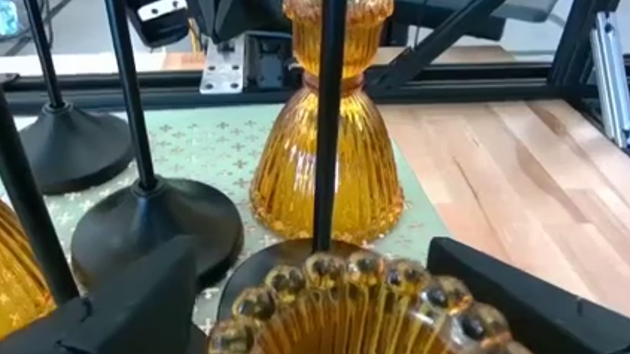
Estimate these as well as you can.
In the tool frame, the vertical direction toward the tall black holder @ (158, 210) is down.
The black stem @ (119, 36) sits 106 mm from the gripper's fingertips.
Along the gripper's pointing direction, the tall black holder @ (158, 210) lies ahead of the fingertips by 82 mm.
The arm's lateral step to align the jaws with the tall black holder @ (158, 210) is 56 mm to the left.
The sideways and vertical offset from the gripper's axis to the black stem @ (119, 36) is 62 mm to the left and 43 mm up.
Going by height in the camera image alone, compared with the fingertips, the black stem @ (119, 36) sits higher.
